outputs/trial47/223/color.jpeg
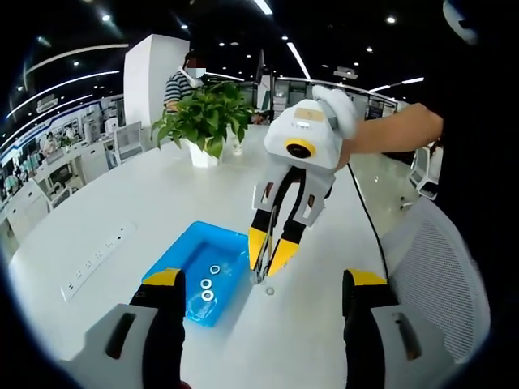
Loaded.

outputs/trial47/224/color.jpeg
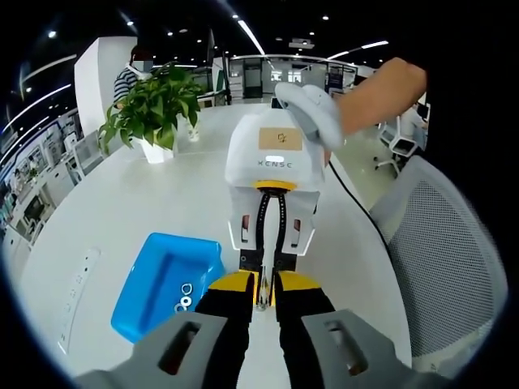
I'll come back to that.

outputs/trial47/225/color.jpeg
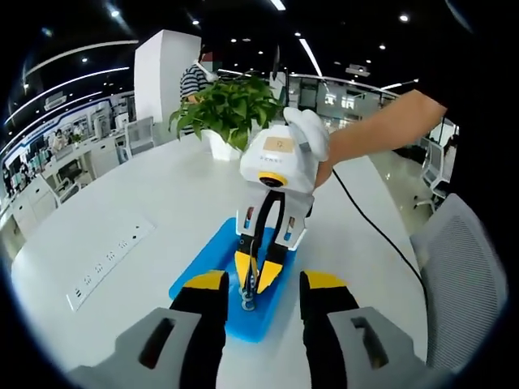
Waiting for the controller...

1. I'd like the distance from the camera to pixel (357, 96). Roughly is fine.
439 centimeters
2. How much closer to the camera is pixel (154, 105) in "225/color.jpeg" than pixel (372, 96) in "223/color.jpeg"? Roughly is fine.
188 centimeters
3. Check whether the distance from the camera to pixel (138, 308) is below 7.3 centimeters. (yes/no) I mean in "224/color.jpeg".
No
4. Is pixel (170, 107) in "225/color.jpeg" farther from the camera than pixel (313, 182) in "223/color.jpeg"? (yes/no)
Yes
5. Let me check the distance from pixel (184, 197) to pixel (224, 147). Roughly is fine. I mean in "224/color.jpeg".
29 centimeters
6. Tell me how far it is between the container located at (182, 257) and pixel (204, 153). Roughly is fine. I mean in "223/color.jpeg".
47 centimeters
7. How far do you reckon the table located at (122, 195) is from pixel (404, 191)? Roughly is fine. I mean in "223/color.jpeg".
354 centimeters
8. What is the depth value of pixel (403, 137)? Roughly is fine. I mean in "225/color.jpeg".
18 centimeters
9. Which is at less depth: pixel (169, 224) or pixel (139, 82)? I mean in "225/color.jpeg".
Pixel (169, 224)
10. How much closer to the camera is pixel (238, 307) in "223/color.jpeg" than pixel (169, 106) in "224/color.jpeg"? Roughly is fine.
19 centimeters
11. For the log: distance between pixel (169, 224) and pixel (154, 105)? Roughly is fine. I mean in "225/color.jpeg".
312 centimeters
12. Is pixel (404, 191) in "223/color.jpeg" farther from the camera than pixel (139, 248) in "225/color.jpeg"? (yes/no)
Yes
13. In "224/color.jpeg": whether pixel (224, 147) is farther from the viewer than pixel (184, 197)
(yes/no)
Yes
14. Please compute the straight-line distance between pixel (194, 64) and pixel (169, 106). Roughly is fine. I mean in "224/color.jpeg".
539 centimeters
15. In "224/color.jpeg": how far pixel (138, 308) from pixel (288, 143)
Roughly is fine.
27 centimeters
